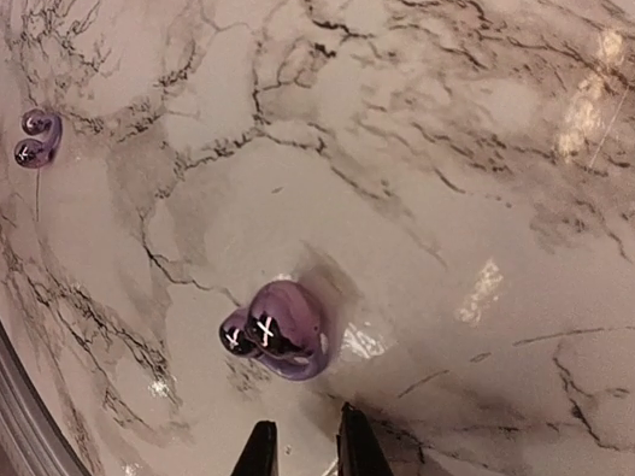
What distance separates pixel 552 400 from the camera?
7.5cm

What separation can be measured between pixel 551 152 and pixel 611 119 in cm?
1.5

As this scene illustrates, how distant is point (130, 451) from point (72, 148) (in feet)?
0.444

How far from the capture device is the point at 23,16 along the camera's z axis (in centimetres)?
19.2

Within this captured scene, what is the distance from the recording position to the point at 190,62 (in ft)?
0.384

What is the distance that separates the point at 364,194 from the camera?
93 millimetres

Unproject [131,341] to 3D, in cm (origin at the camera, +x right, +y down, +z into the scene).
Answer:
(-6.9, 3.9, 14.2)

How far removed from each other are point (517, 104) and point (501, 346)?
5.0 cm

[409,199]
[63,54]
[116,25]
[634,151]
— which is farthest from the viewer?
[63,54]

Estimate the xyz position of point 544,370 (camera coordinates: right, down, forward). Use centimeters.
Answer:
(4.8, 2.8, 7.6)

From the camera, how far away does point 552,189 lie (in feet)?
0.240

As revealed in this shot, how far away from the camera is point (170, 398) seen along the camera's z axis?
0.134 metres

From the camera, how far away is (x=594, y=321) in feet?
0.230

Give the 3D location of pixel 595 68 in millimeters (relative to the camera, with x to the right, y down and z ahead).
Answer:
(56, -33, 66)

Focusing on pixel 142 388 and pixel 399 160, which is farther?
pixel 142 388

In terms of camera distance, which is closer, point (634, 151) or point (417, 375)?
point (634, 151)

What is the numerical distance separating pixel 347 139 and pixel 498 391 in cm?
6.6

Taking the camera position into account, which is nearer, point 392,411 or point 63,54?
point 392,411

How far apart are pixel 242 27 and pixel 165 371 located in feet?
0.376

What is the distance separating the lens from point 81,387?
0.170 m

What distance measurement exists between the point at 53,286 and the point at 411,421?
17.4 cm

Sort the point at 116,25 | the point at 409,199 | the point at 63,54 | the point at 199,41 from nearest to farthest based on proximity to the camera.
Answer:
1. the point at 409,199
2. the point at 199,41
3. the point at 116,25
4. the point at 63,54

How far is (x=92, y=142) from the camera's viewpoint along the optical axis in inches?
5.81
